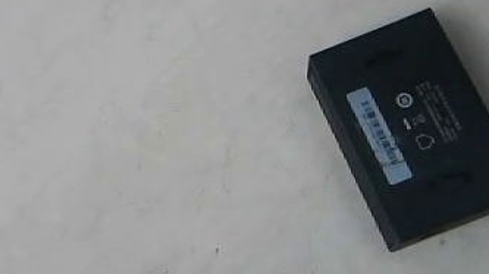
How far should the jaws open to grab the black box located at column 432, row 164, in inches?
Around 2.1 inches
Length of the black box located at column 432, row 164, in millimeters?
Around 81 millimeters
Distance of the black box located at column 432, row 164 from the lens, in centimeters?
Around 26.6 centimeters
